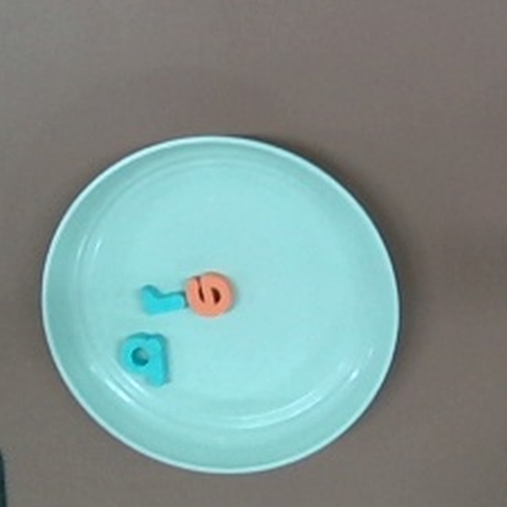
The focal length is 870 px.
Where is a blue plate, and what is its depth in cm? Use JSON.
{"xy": [254, 386], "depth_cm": 51.0}
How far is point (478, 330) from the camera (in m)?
0.501
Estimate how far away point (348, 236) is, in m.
0.479
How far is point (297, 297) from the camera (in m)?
0.497
